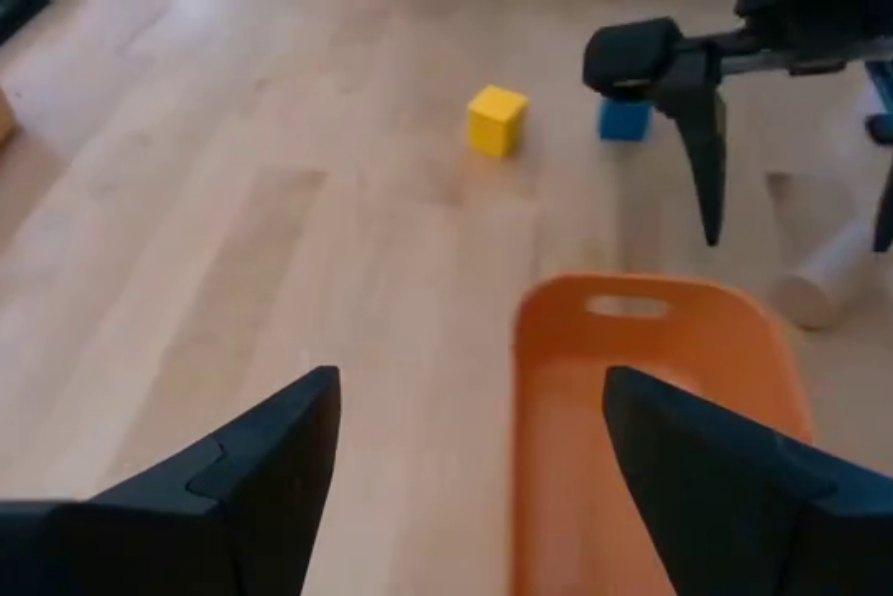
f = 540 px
A gripper heading camera-left to come level with the blue block at (622, 116) halts here. Which error is this, overshot or stopped short?
overshot
For someone standing opposite the camera and facing it, is the plain wooden cylinder at (817, 290) to their left or right of the yellow block at (493, 110)?
left
If the plain wooden cylinder at (817, 290) slid into the blue block at (622, 116), which way would the blue block at (622, 116) get knocked from the camera's view, left or right?
left
